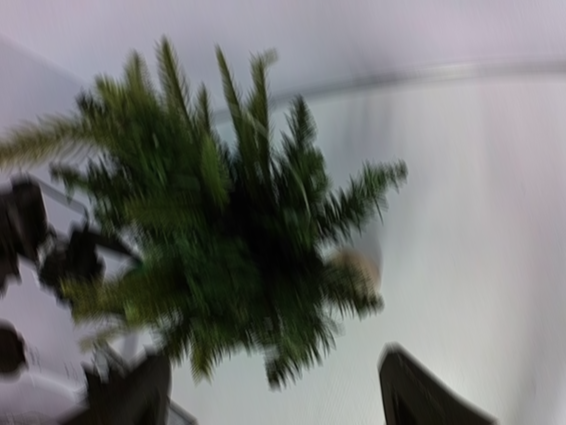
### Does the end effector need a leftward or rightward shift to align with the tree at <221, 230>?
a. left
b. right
a.

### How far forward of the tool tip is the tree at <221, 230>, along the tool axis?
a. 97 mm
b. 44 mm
a.

